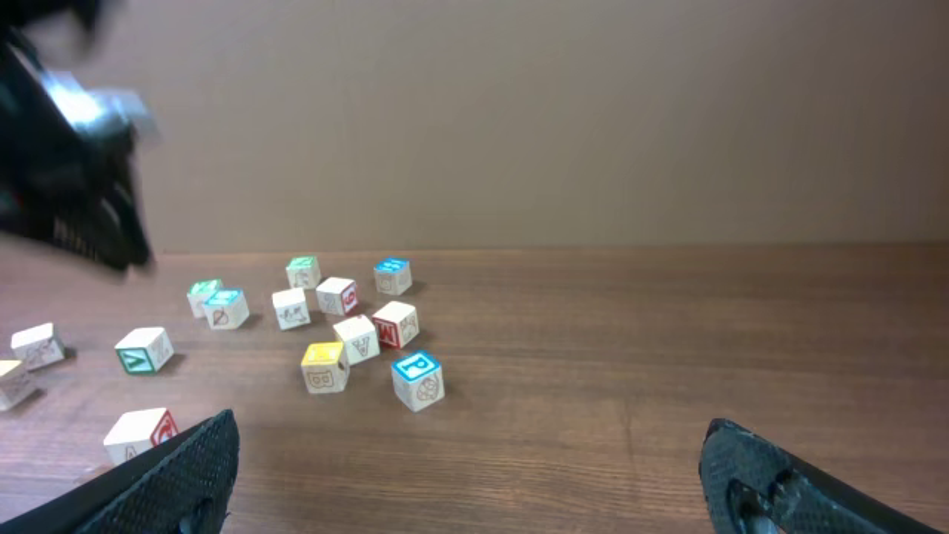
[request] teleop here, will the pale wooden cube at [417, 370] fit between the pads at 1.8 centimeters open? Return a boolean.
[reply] false
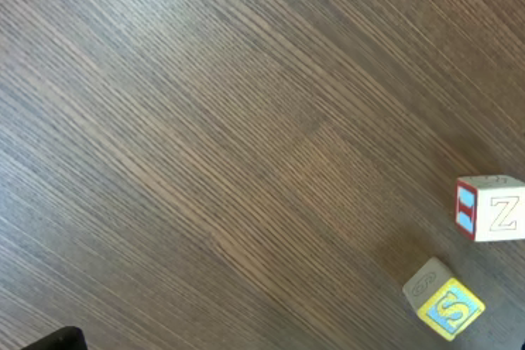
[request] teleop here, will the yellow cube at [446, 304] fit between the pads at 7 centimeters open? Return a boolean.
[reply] true
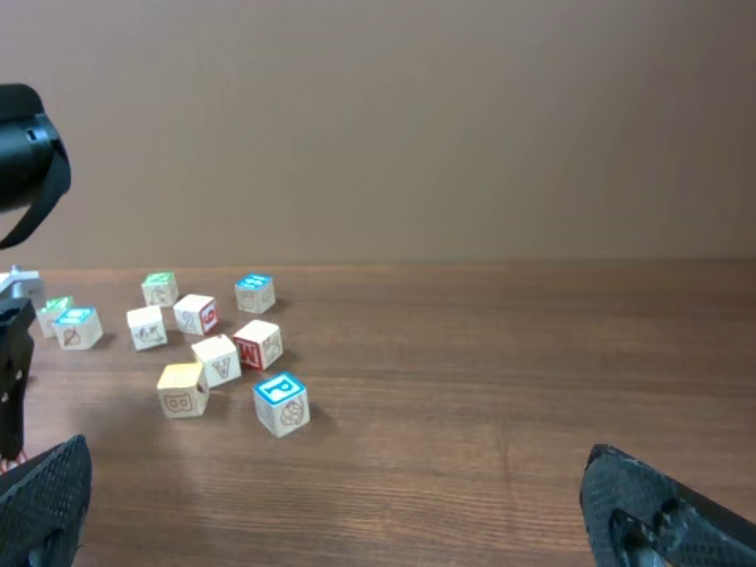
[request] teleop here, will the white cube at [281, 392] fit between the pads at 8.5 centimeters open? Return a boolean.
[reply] true
